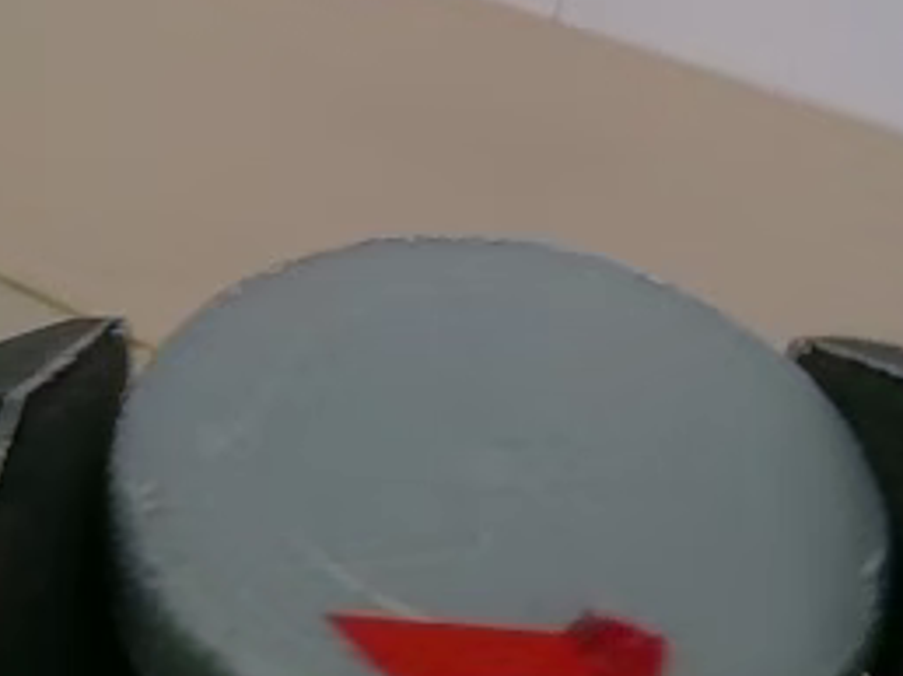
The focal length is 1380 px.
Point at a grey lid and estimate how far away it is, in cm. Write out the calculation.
Location: (425, 429)
Edges: (117, 560), (883, 560)
Apparent size = 883 - 117 = 766 px
Real size ≈ 4.2 cm
Depth = focal length * real size / apparent size = 1380 * 4.2 / 766 = 7.6 cm
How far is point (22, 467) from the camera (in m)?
0.07
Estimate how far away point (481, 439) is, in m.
0.08
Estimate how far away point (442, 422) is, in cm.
8.2
